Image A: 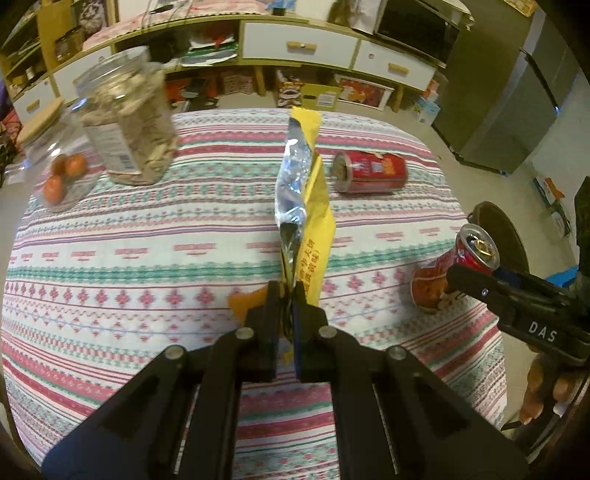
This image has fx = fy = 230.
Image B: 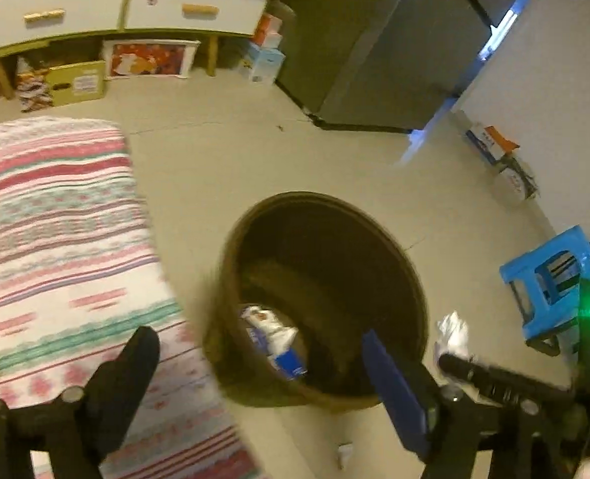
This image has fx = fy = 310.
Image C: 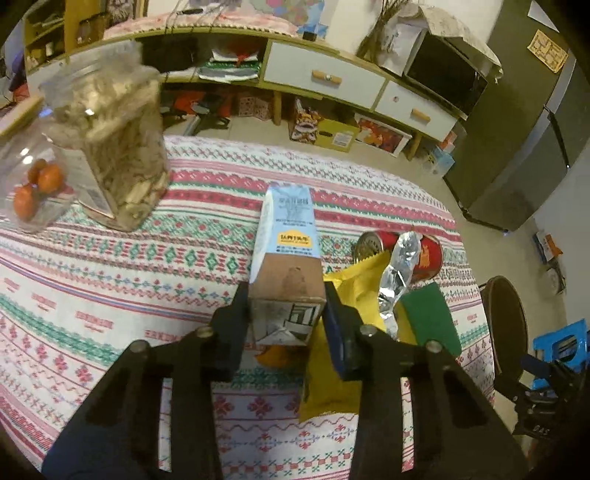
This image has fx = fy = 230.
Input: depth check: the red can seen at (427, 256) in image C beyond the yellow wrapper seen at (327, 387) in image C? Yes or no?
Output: Yes
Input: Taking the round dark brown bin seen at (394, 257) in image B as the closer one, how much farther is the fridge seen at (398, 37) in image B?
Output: 17.0 inches
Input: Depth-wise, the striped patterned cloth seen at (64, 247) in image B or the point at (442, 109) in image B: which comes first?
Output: The striped patterned cloth seen at (64, 247) in image B
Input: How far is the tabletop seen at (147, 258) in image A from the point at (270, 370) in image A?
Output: 7.1 inches
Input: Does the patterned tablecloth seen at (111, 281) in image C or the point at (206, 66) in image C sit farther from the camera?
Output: The point at (206, 66) in image C
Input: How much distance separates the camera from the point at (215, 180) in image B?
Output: 28.6 inches
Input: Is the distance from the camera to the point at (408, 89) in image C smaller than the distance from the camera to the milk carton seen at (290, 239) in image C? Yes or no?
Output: No
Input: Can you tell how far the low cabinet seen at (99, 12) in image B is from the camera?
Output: 21.7 inches
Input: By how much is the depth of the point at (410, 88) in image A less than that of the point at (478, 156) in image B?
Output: 51.5 inches
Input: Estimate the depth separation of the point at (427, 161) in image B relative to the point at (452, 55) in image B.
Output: 15.1 inches
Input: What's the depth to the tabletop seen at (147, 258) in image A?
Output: 7.4 inches
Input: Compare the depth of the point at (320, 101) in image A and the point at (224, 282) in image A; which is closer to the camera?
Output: The point at (224, 282) in image A
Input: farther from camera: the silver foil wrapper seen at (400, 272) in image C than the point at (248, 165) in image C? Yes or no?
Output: No
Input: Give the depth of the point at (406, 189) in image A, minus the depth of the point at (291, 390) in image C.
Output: 5.7 inches
